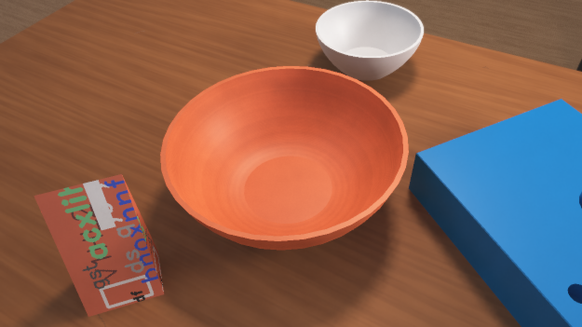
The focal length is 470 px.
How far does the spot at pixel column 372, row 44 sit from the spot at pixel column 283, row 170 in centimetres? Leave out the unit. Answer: 17.1
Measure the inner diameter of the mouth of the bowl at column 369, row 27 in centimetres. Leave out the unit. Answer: 8.4
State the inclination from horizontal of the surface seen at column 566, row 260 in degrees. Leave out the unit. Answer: 0
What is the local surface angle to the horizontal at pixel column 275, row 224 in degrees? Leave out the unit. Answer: 6
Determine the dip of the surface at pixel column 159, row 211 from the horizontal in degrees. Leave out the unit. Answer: 0
